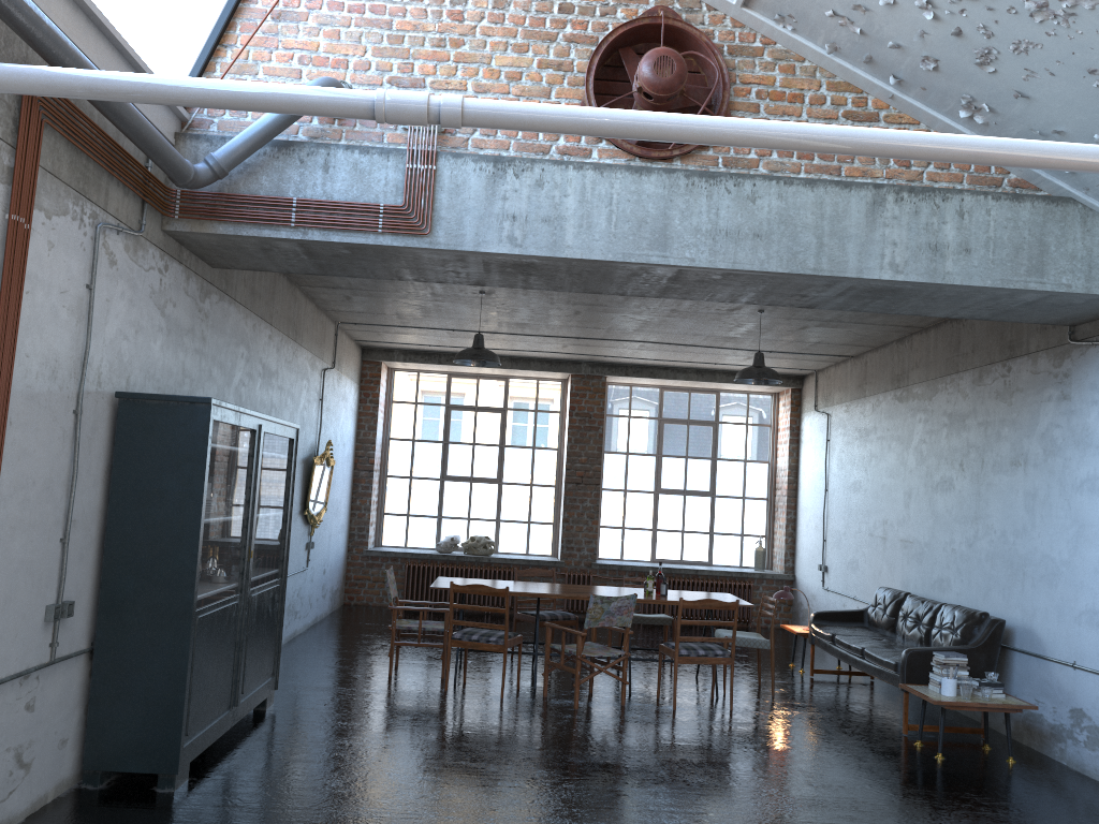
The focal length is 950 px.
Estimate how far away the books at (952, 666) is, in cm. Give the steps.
Edges: (931, 664), (969, 667)
Physical size: about 30.4 cm
Size in the image = sqrt((969 - 931)^2 + (667 - 664)^2) = 38 px
Distance from the camera = focal length * physical size / size in the image = 950 * 30.4 / 38 = 760.0 cm
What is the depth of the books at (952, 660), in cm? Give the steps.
Edges: (932, 658), (968, 660)
Physical size: about 28.7 cm
Size in the image = sqrt((968 - 932)^2 + (660 - 658)^2) = 36 px
Distance from the camera = focal length * physical size / size in the image = 950 * 28.7 / 36 = 757.4 cm
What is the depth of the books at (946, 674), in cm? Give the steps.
Edges: (929, 673), (968, 673)
Physical size: about 31.5 cm
Size in the image = 968 - 929 = 39 px
Distance from the camera = focal length * physical size / size in the image = 950 * 31.5 / 39 = 767.3 cm
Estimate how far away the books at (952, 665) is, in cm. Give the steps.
Edges: (932, 663), (968, 662)
Physical size: about 28.8 cm
Size in the image = sqrt((968 - 932)^2 + (663 - 662)^2) = 36 px
Distance from the camera = focal length * physical size / size in the image = 950 * 28.8 / 36 = 760.0 cm
